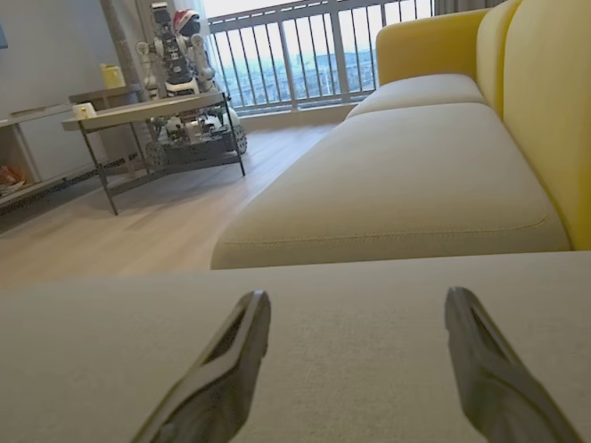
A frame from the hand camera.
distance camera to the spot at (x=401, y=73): 282 cm
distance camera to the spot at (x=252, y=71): 428 cm
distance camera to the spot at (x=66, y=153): 278 cm
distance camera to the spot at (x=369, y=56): 390 cm
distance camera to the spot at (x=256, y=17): 410 cm
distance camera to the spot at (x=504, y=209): 63 cm
